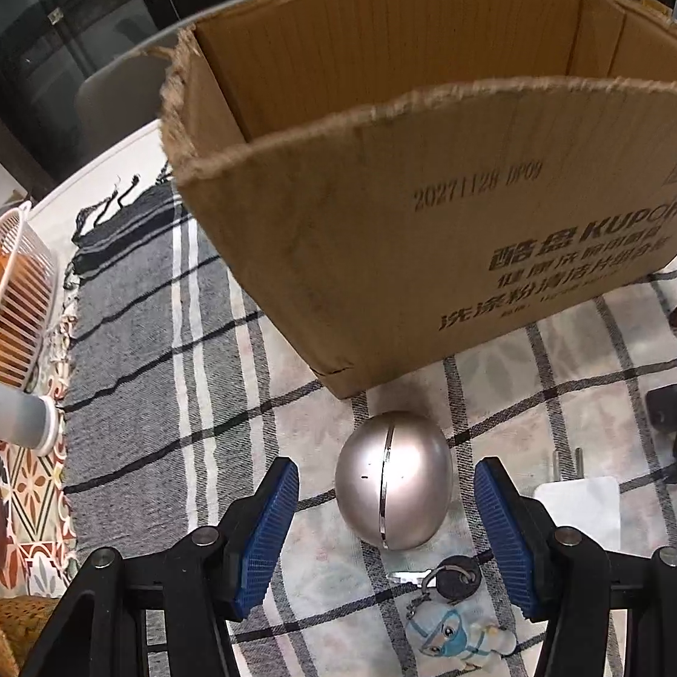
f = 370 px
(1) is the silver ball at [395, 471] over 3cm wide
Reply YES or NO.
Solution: YES
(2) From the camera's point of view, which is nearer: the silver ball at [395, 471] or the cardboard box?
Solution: The closer one is the cardboard box.
